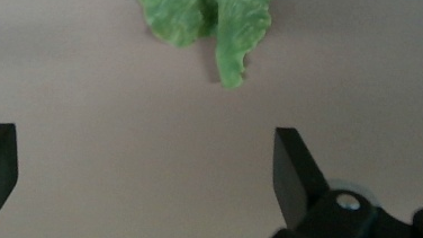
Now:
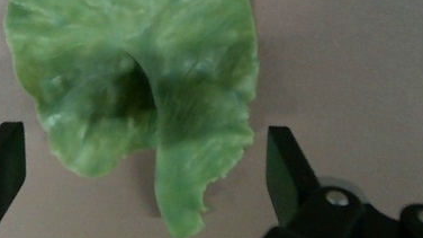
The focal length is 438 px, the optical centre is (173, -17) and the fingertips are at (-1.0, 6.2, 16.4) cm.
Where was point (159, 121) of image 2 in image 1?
[217, 13]
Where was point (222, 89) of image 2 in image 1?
out of view
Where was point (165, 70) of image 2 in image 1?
out of view
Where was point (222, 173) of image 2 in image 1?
[253, 44]
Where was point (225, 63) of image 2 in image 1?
out of view
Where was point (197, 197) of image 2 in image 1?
[239, 61]
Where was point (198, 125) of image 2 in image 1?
[240, 14]
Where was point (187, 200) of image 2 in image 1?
[233, 62]
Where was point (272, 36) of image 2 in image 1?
out of view
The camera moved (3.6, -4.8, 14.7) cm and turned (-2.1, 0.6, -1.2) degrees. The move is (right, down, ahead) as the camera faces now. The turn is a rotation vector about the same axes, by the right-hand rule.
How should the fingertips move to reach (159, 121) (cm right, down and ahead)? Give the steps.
Match in image 1: (217, 13)
Lens distortion: small
With the camera's turn undone = (217, 13) rotated by (2.1, -0.6, 1.2) degrees = (212, -2)
Parallax in y = -2 - 121 = -123 px
Pixels from centre = -2 - (-17) = 15 px
Depth = (focal length * move down - pixels from centre * move ahead) / parallax = (438 * (-4.8) - 15 * 14.7) / (-123) = (-2102.4 - 220.5) / (-123) = -2322.9 / (-123) = 18.9 cm
Right of the camera = (x - centre x) * depth / focal length = (159 - 173) * 18.9 / 438 = -0.6 cm
Down from the camera = (y - centre y) * depth / focal length = (121 - (-17)) * 18.9 / 438 = 6.0 cm
From the fingertips = (right, down, depth) - fingertips = (-0.6, 6.0, 18.9) - (-1.0, 6.2, 16.4) = (0.4, -0.2, 2.5) cm
Between the fingers? no
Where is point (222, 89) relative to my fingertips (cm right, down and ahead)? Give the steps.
Match in image 1: out of view, so can't triangulate
Depth ~ 18.7 cm
Right of the camera = (x - centre x) * depth / focal length = (222 - 173) * 18.7 / 438 = 2.1 cm
Down from the camera = (y - centre y) * depth / focal length = (89 - (-17)) * 18.7 / 438 = 4.5 cm
From the fingertips = (right, down, depth) - fingertips = (2.1, 4.5, 18.7) - (-1.0, 6.2, 16.4) = (3.1, -1.7, 2.3) cm
Between the fingers? no
